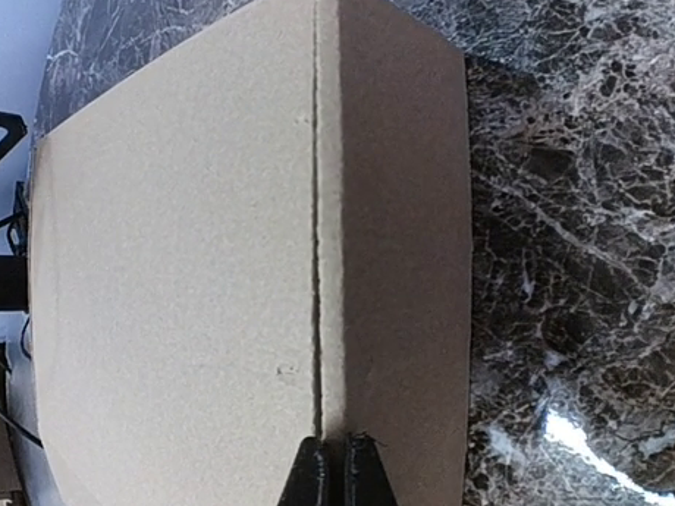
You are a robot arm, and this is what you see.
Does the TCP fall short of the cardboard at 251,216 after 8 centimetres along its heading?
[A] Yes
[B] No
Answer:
[B]
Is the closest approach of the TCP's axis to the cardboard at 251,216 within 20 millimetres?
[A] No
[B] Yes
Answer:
[A]
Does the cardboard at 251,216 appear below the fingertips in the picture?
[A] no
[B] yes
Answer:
[A]
